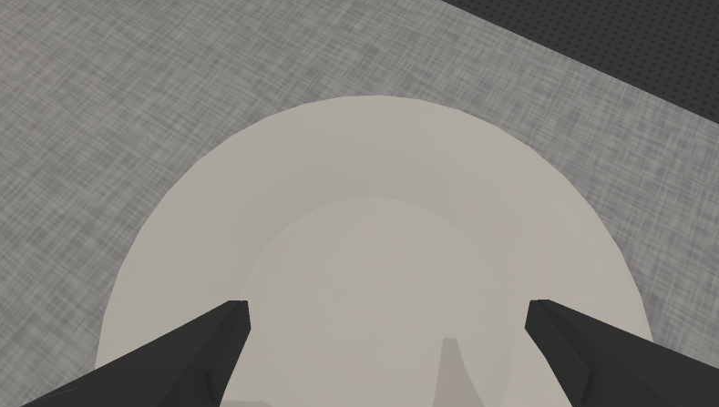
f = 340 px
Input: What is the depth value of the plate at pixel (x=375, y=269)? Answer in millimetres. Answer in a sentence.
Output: The depth of the plate at pixel (x=375, y=269) is 152 millimetres.
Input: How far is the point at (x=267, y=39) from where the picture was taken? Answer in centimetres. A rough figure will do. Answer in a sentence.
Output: Relative to the camera, the point at (x=267, y=39) sits at a depth of 20 centimetres.
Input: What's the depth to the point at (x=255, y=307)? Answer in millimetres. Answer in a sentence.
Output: The point at (x=255, y=307) lies at roughly 147 millimetres from the camera.
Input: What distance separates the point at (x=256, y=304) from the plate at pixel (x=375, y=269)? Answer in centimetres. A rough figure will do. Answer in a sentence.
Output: Measured in 3D, the distance from the point at (x=256, y=304) to the plate at pixel (x=375, y=269) is 6 centimetres.
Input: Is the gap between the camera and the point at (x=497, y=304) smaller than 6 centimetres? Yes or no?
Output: No.
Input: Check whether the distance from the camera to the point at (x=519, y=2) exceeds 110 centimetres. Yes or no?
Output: Yes.
